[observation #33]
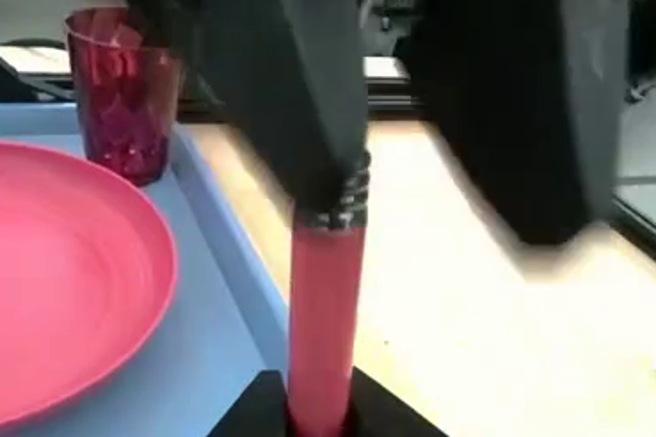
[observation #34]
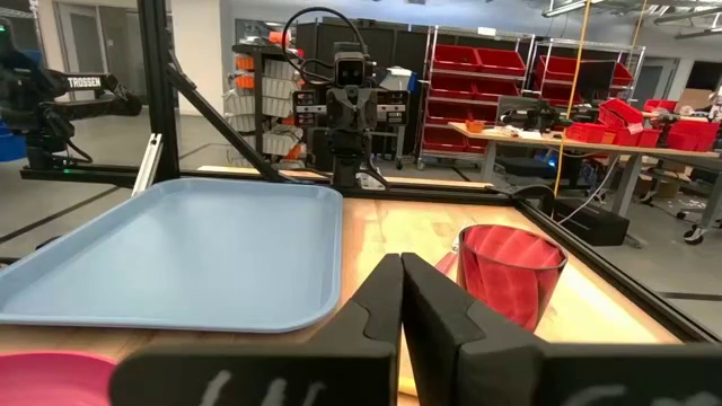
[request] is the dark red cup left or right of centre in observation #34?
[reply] Right
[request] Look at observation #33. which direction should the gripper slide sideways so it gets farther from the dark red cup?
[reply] Right
